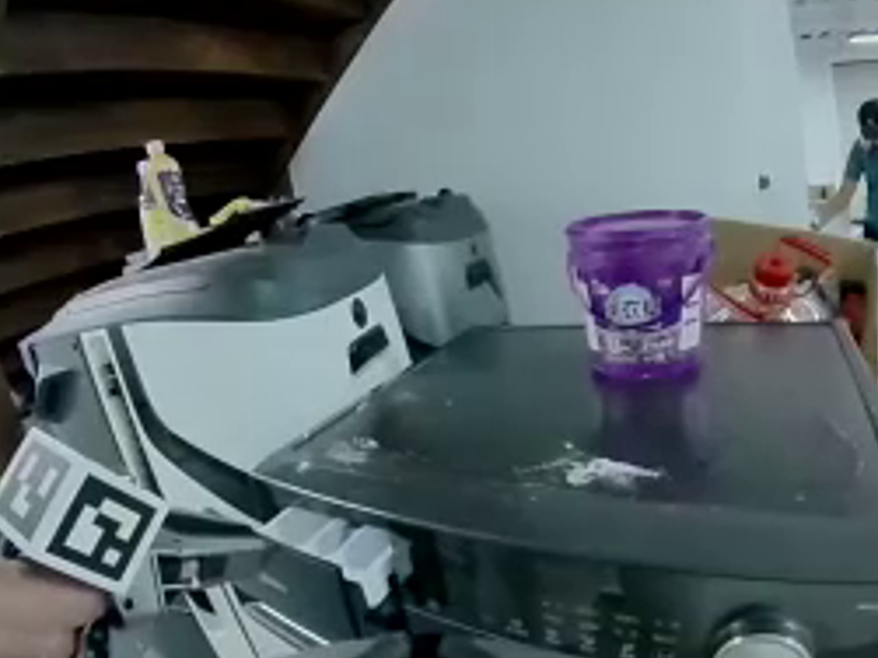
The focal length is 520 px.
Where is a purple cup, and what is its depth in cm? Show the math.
Location: (634, 267)
Opposite edges: (582, 300), (701, 293)
Size in the image = √((701 − 582)² + (300 − 293)²) = 119 px
Actual size ≈ 13.6 cm
Distance = focal length × actual size ÷ size in the image = 520 × 13.6 ÷ 119 = 59.4 cm
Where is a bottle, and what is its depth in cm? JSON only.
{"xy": [166, 215], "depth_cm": 95.6}
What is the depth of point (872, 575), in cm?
25.3
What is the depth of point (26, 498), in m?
0.262
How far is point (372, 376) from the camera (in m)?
0.968
